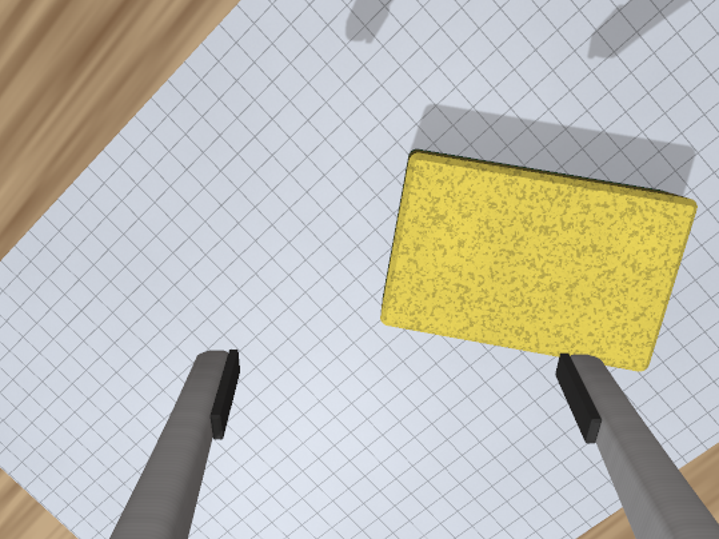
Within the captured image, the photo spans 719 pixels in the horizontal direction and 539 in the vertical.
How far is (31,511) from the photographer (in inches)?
10.24

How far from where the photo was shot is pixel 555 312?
19.4cm

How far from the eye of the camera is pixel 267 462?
0.801 feet

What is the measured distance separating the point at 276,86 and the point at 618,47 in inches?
4.52

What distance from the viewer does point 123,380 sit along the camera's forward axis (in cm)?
23.9

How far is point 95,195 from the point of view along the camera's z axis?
22.0 cm

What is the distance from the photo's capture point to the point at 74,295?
231 millimetres

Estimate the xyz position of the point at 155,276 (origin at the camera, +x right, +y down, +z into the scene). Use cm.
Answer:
(-7.8, 0.3, 22.7)

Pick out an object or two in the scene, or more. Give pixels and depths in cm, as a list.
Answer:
- sponge (534, 259): 19.0 cm

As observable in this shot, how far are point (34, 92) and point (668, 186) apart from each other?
0.748 feet

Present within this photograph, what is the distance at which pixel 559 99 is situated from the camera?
7.88 inches

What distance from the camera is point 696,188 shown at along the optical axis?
0.671 feet

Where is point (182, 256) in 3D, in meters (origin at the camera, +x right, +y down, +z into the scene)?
(-0.067, -0.005, 0.224)

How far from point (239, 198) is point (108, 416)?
108 mm
